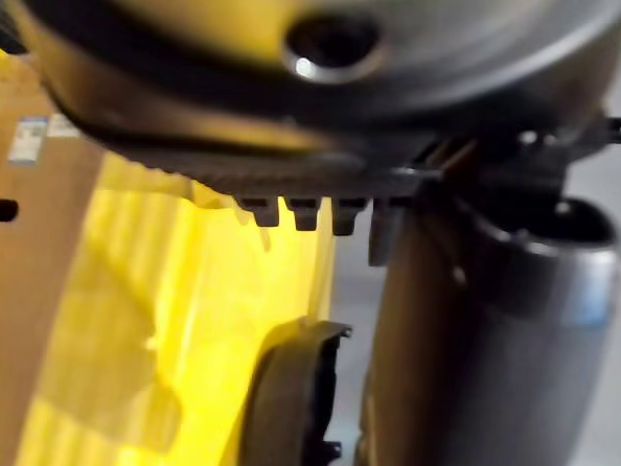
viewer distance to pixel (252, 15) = 43 mm.
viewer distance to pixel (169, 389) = 136 mm.
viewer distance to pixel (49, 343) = 139 mm.
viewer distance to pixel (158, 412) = 133 mm.
